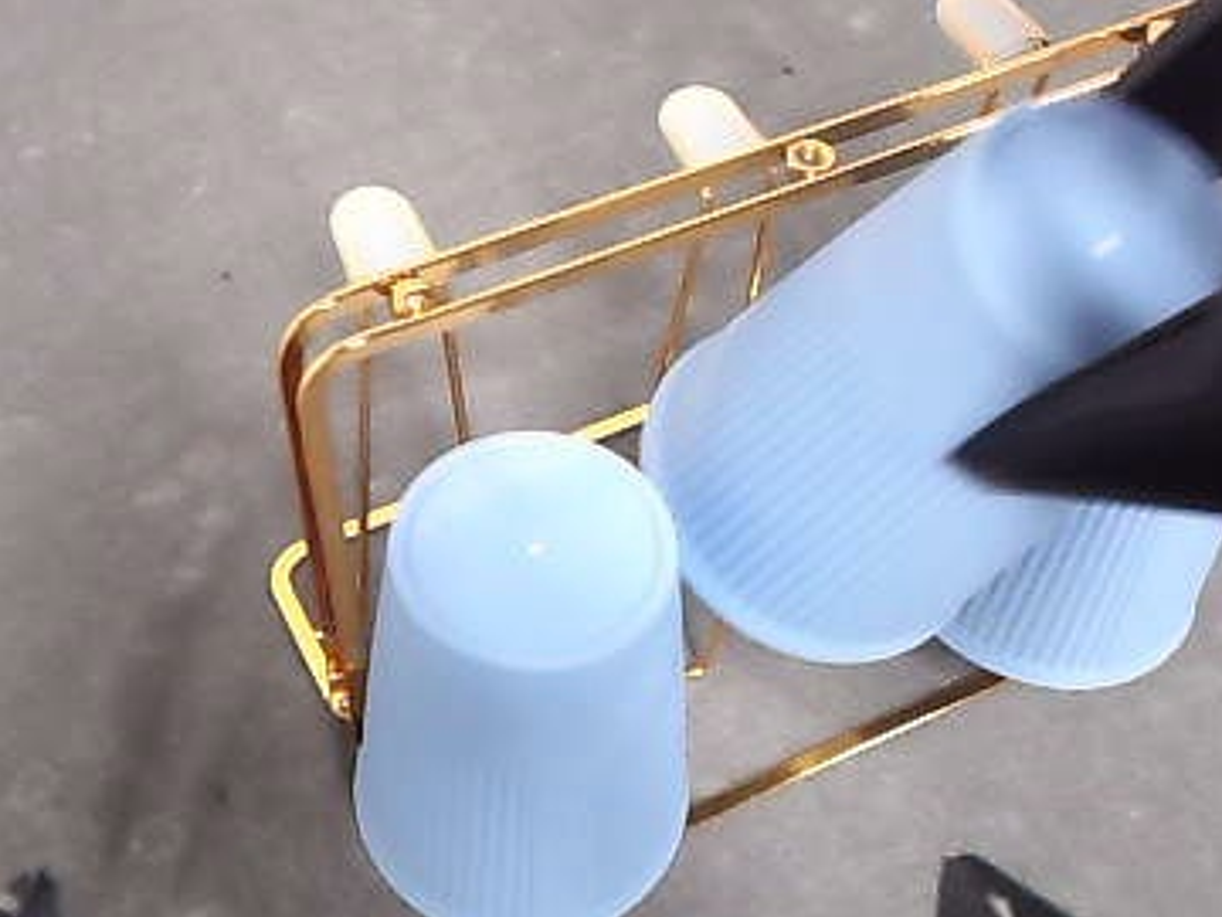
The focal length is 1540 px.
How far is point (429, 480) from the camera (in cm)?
29.4
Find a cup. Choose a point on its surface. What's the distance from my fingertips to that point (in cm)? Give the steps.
Where the fingertips would meet: at (516, 912), depth ≈ 12.3 cm
Cup: at (527, 708), depth ≈ 28.5 cm
Ahead = object depth - fingertip depth = 28.5 - 12.3 = 16.2 cm
Right of the fingertips ≈ 0.3 cm
Down from the fingertips ≈ 0.1 cm
Straight-line distance = sqrt(ahead^2 + right^2 + down^2) = sqrt(16.2^2 + 0.3^2 + 0.1^2) = 16.2 cm
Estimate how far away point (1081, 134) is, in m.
0.262
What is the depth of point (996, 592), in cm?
38.8
